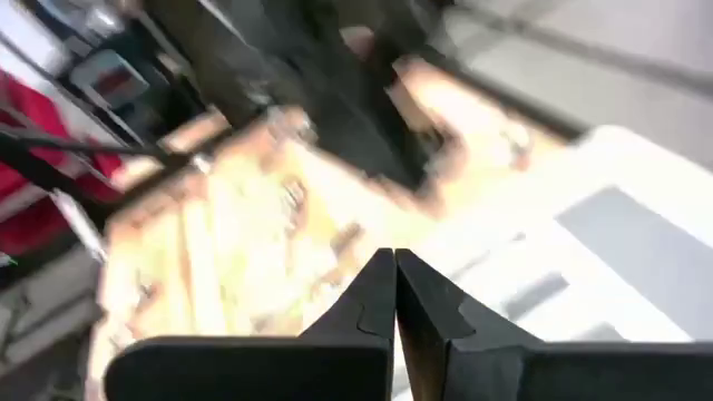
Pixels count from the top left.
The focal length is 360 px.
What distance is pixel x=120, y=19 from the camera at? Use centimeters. 229.3cm
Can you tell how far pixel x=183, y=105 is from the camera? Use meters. 2.764m
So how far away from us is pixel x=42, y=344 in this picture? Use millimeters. 1977mm
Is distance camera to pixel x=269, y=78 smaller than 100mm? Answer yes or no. No
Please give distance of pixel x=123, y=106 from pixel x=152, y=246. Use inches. 94.7in
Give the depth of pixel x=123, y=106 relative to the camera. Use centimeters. 255.1cm
